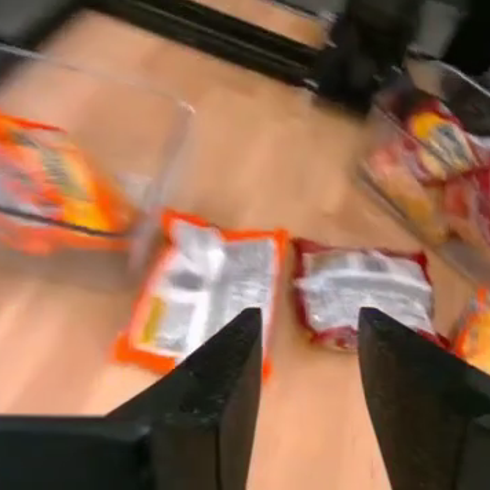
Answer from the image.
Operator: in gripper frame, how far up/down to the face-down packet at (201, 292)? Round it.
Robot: Down by 4 in
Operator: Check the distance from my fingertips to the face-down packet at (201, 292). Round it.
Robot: Approximately 10 in
